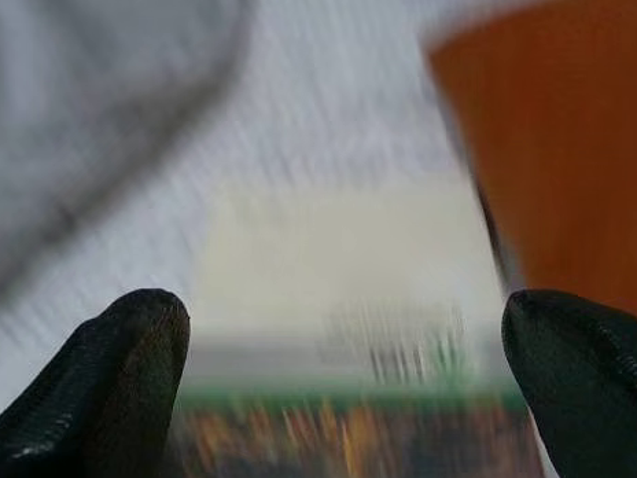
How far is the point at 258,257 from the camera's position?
0.36 meters

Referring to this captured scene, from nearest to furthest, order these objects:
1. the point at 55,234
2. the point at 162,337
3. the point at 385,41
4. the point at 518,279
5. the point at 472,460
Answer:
the point at 162,337 → the point at 472,460 → the point at 518,279 → the point at 55,234 → the point at 385,41

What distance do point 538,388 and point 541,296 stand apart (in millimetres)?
16

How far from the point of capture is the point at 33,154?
391 millimetres

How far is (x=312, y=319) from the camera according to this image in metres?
0.32

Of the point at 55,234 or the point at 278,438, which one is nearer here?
the point at 278,438

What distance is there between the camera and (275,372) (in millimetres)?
302

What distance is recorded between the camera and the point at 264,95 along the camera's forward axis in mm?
505

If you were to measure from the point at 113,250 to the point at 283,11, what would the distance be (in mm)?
360

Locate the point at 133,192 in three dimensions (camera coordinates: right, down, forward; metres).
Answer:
(-0.141, -0.035, 0.424)

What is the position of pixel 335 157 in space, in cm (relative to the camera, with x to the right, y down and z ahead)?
(1.3, -6.2, 42.8)

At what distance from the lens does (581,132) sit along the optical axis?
0.970 ft

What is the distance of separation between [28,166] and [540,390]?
0.38m

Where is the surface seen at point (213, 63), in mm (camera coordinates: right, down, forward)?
(-98, -162, 526)

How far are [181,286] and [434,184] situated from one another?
0.18 m

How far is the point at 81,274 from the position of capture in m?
0.37

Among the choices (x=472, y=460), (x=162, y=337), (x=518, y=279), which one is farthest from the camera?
(x=518, y=279)

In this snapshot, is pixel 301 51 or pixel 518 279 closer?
pixel 518 279

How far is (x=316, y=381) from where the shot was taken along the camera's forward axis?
0.971 ft

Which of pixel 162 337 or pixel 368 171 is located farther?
pixel 368 171

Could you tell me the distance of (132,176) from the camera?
0.44 meters

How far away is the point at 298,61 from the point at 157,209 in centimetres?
22.1

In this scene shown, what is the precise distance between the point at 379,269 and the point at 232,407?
121 mm
